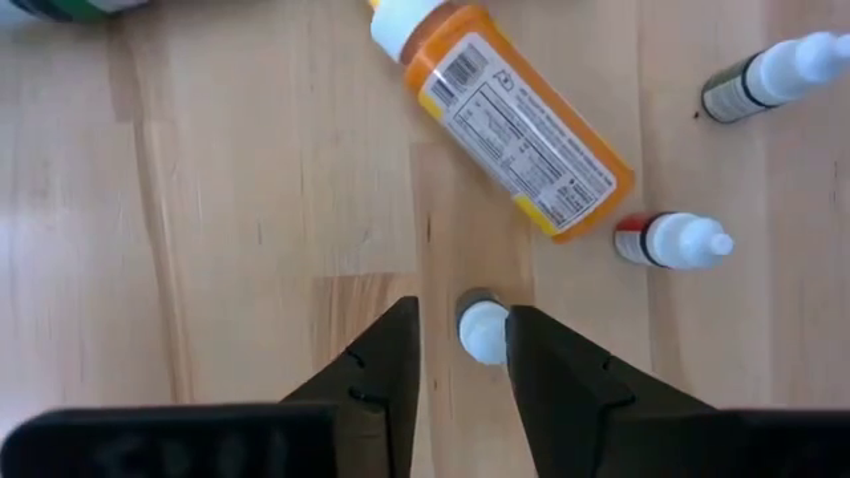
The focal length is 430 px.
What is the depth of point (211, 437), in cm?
3.6
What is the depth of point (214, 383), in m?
0.167
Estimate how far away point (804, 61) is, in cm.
12.0
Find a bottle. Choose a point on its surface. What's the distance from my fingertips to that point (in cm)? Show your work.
Where the fingertips would meet: at (468, 318), depth ≈ 11.0 cm
Bottle: at (523, 133), depth ≈ 12.8 cm
Ahead = object depth - fingertip depth = 12.8 - 11.0 = 1.8 cm
Right of the fingertips ≈ 1.8 cm
Down from the fingertips ≈ -5.2 cm
Total distance = √(ahead² + right² + down²) = √(1.8² + 1.8² + (-5.2)²) = 5.8 cm
